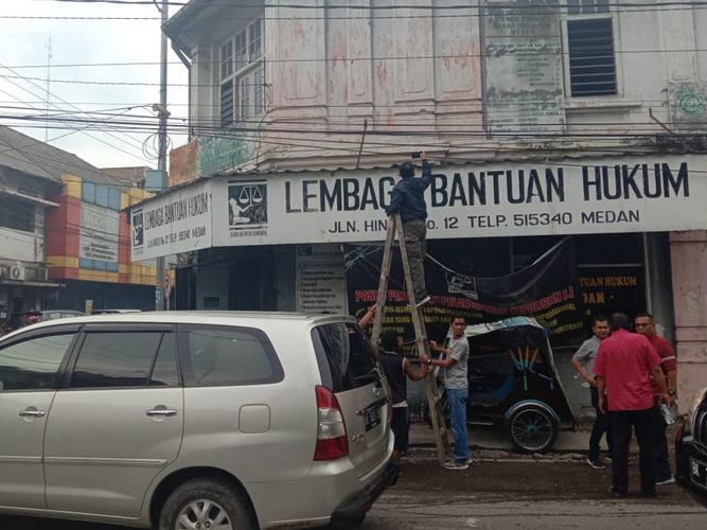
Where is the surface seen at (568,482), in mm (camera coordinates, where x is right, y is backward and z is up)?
(2197, -6107, -2224)

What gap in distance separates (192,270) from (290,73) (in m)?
4.25

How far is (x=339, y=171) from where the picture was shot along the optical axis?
839 cm

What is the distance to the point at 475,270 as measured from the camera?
946cm

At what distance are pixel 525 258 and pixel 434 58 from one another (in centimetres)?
358

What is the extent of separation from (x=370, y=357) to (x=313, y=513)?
1.35m

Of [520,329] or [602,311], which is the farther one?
[602,311]

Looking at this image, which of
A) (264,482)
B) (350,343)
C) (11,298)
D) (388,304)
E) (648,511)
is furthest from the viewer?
(11,298)

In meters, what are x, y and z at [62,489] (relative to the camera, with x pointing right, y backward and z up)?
(-1.83, -3.77, -1.41)

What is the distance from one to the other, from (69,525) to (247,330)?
2.28 metres

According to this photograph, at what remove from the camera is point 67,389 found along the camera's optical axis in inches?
154

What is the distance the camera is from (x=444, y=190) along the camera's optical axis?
8.28 meters

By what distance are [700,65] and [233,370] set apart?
927 centimetres

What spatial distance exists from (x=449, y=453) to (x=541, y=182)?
149 inches

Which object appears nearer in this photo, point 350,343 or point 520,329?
point 350,343

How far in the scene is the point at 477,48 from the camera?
9741 mm

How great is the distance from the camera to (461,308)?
869 centimetres

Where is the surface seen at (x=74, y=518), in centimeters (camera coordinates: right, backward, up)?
(-176, -380, -160)

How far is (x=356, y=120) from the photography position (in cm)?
988

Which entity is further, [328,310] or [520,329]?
[328,310]

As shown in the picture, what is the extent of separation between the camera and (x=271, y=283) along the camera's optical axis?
10209 millimetres

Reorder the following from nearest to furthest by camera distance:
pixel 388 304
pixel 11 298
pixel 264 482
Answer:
pixel 264 482, pixel 388 304, pixel 11 298

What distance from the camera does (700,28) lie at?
954 centimetres
